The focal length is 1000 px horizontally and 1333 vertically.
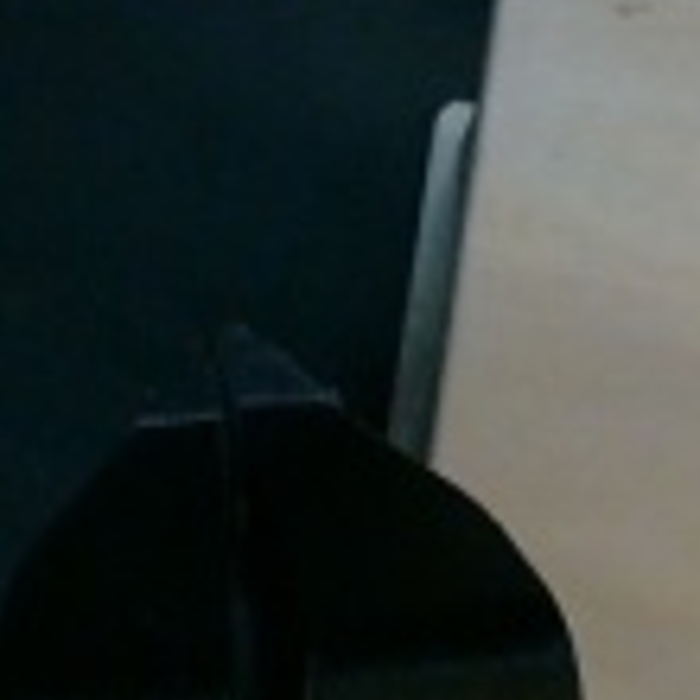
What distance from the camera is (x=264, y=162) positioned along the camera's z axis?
0.29 metres

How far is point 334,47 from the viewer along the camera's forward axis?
29.4 centimetres

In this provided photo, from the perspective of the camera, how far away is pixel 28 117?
28.8 centimetres

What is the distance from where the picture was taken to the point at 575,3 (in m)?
0.19

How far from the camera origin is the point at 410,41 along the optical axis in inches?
11.64

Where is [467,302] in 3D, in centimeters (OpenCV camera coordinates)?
(2.1, -0.7, 18.4)

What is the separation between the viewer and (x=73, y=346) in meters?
0.28

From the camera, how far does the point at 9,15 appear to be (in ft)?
0.95

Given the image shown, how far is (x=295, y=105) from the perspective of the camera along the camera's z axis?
29.3 centimetres

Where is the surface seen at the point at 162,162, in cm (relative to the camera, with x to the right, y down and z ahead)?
(-5.5, -4.2, 28.9)

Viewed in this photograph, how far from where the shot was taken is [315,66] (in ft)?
0.96

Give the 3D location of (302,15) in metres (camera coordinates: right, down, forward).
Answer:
(-0.014, -0.075, 0.295)
